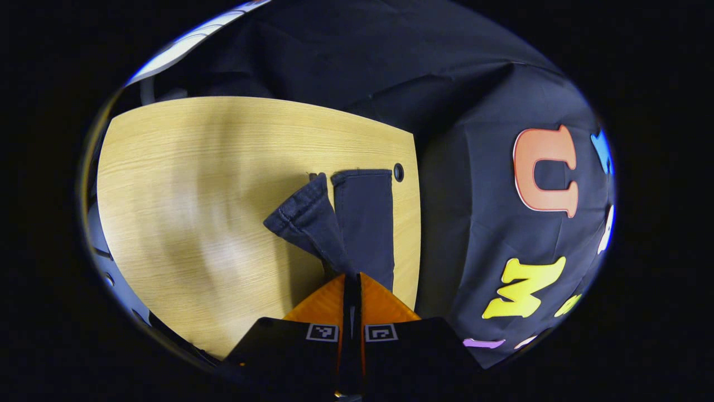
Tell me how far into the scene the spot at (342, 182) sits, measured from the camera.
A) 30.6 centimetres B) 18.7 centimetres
A
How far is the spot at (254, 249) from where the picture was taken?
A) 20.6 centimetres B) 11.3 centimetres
A
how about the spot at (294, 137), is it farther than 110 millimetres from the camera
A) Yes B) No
A
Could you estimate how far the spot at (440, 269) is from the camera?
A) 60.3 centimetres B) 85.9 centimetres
A
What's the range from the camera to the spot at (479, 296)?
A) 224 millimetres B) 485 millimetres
B
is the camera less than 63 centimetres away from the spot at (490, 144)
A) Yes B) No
A
